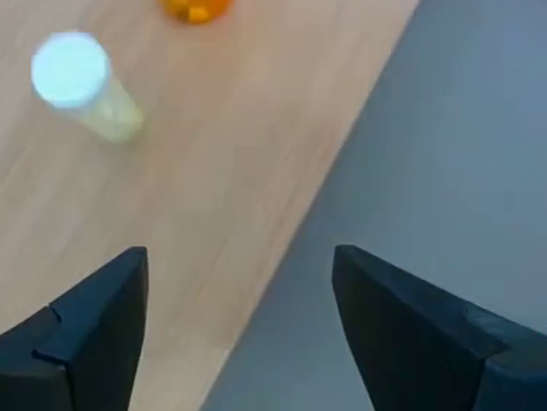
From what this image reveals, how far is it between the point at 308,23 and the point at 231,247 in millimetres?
109

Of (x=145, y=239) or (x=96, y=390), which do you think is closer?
(x=96, y=390)

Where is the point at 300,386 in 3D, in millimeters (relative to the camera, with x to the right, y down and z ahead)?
(12, 91, 238)

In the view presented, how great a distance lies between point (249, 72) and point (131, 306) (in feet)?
0.499

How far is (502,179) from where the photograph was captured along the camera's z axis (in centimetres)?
25.5

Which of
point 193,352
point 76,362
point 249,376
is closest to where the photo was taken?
point 76,362

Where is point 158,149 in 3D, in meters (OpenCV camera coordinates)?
(-0.053, -0.025, 0.206)

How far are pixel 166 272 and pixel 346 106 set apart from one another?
108 millimetres

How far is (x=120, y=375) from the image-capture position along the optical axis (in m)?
0.078

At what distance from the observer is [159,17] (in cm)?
21.5

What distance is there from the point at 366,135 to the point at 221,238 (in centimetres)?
10.5

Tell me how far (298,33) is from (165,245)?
0.115 meters

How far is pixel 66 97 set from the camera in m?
0.146

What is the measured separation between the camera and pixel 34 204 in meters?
0.201

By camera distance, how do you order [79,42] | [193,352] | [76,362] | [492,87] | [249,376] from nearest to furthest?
[76,362] < [79,42] < [193,352] < [249,376] < [492,87]

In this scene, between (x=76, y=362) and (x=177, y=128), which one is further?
(x=177, y=128)

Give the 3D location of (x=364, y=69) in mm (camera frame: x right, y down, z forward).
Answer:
(40, -61, 214)

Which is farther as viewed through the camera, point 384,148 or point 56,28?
point 384,148

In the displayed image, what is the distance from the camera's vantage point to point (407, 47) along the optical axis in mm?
265

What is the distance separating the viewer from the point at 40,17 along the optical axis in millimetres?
214

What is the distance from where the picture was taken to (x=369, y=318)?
9.6 cm

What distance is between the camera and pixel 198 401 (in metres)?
0.192

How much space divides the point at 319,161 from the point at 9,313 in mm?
155
